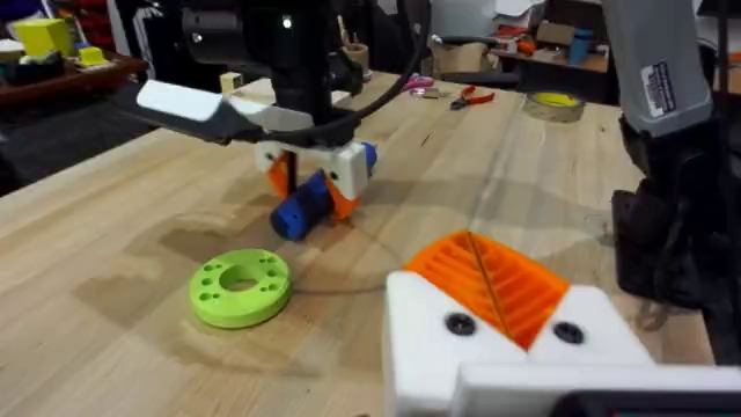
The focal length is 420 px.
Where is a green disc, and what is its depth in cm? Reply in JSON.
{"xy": [240, 283], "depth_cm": 39.9}
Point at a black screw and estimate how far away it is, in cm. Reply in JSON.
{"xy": [459, 322], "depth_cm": 11.2}
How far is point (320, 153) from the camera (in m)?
0.407
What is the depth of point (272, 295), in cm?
36.3
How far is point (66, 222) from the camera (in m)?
0.480
